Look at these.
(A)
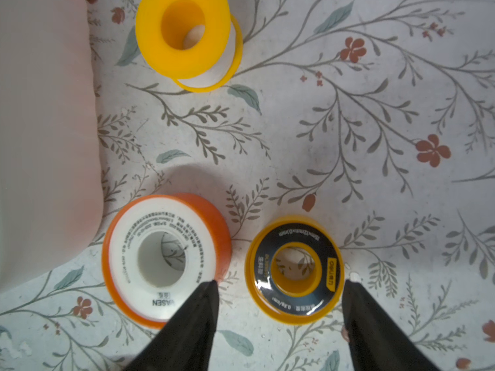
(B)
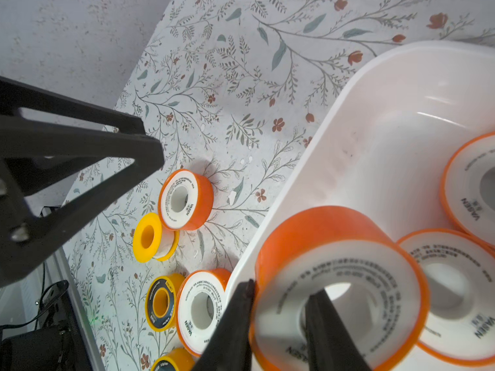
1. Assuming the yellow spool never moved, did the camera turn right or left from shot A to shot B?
right
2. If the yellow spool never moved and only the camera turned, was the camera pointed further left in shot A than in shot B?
yes
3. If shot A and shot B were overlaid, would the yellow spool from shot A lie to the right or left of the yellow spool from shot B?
right
